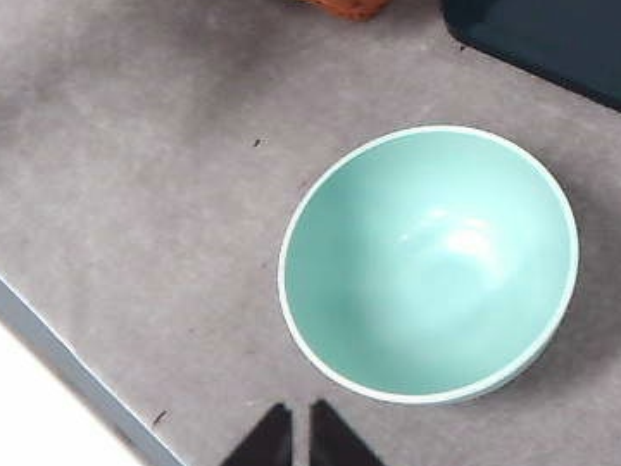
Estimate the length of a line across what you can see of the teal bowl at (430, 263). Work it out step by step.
Real size ≈ 12.3 cm
Edges: (278, 264), (577, 264)
Size in pixels = 577 - 278 = 299 px
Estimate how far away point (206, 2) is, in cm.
50.0
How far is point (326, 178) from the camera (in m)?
0.35
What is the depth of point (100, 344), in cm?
41.7
